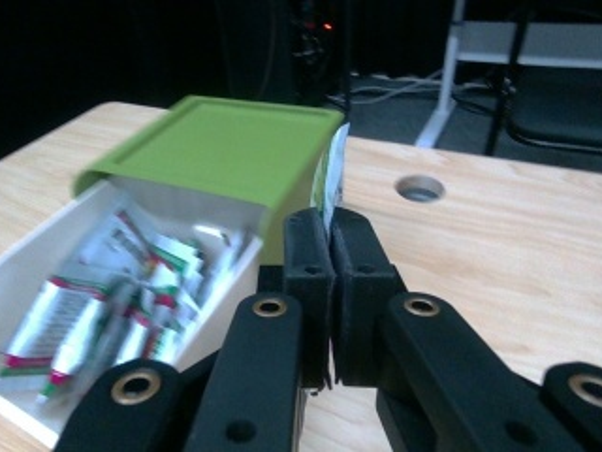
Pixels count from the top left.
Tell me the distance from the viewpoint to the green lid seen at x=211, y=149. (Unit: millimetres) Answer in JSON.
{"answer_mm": 278}
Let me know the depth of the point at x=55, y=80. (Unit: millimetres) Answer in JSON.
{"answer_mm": 1225}
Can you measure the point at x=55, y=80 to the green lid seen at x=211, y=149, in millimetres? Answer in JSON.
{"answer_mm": 1244}
